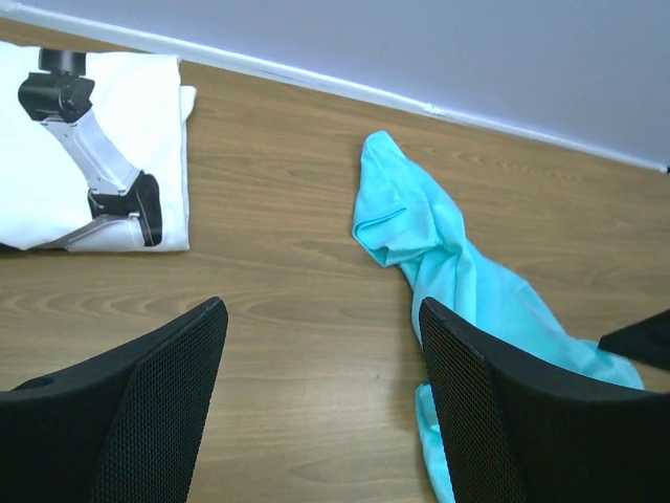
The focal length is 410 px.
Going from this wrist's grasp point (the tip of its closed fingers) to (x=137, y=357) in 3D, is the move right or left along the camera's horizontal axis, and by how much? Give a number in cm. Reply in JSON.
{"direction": "left", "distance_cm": 3.8}

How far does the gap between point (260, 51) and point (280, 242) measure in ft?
0.900

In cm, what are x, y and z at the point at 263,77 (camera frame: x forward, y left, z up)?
(53.0, 9.7, 23.3)

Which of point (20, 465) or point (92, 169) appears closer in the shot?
point (20, 465)

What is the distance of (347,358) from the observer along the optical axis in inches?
16.28

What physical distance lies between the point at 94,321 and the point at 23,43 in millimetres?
329

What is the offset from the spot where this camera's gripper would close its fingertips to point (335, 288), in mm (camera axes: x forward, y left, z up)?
(292, -4, -16)

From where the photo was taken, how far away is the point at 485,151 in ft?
2.023

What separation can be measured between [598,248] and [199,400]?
2.164ft

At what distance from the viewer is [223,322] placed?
0.150 meters

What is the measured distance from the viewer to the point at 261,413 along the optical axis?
0.366 meters

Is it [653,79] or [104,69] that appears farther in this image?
[653,79]

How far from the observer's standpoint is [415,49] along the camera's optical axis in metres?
0.541

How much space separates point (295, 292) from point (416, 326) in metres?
0.136

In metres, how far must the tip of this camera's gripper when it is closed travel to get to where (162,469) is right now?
0.071

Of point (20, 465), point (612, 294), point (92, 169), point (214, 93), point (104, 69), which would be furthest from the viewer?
point (612, 294)

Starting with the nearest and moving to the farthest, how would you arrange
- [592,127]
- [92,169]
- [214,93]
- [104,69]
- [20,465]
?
[20,465] → [92,169] → [104,69] → [214,93] → [592,127]

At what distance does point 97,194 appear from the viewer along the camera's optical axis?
36.3 centimetres

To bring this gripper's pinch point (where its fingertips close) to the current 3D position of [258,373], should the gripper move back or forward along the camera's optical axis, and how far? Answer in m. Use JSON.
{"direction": "forward", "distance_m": 0.230}

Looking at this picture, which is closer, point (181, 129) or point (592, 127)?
point (181, 129)

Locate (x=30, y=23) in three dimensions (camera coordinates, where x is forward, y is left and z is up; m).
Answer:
(0.457, 0.345, 0.262)

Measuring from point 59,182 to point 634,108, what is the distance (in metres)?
0.801

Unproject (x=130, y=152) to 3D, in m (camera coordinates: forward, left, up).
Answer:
(0.388, 0.198, 0.099)

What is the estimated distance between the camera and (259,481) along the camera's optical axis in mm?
344

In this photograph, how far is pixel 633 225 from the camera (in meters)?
0.668

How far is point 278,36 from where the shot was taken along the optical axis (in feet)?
1.697

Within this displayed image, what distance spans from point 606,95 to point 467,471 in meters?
0.717
